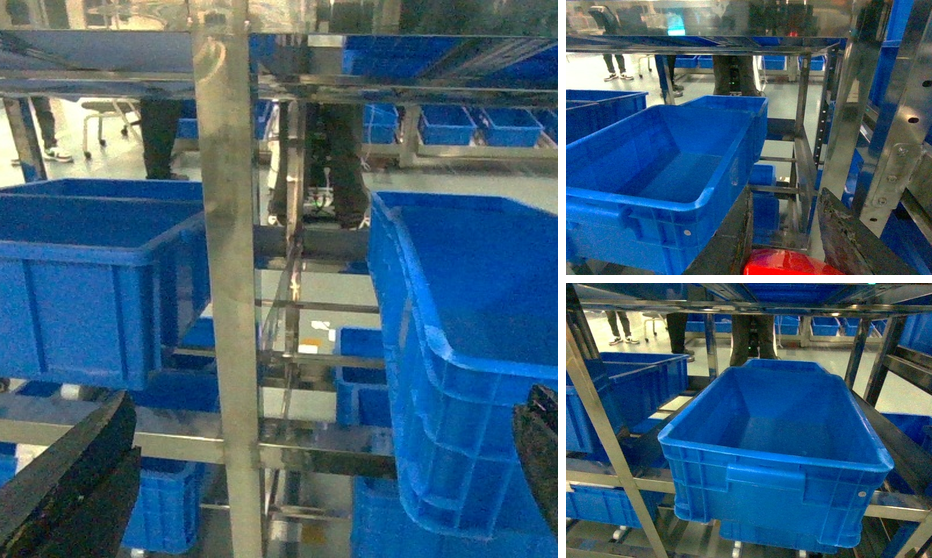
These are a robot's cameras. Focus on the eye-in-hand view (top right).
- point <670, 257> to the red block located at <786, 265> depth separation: 27.1 cm
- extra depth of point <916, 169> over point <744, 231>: 26.8 cm
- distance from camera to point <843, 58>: 25.0 cm
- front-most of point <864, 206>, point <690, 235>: Point <690, 235>
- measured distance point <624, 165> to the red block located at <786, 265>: 62.8 cm
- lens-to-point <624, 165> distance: 59.5 cm
